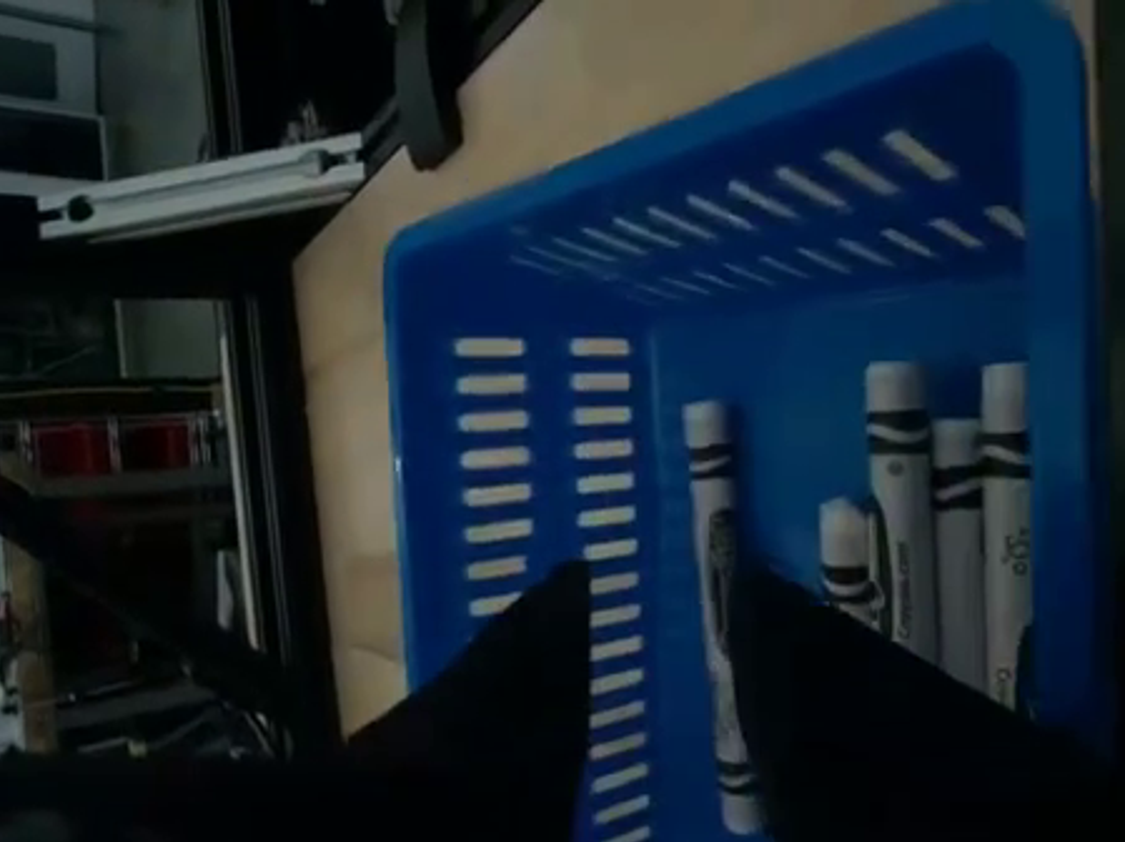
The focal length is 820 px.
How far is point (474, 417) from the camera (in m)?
0.168
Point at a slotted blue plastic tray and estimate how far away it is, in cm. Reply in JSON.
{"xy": [835, 226], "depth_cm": 11.1}
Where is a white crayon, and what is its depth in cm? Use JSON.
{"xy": [707, 439], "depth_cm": 16.4}
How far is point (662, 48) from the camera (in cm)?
17.6
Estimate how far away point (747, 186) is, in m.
0.102
